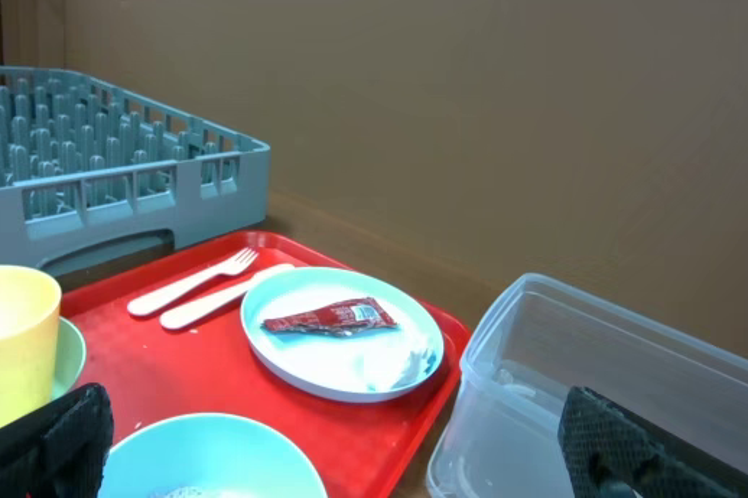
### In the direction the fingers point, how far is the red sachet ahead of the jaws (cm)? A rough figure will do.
30cm.

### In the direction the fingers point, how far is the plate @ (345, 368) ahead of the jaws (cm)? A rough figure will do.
24cm.

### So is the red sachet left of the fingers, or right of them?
Right.

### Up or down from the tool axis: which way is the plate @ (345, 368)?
Down.

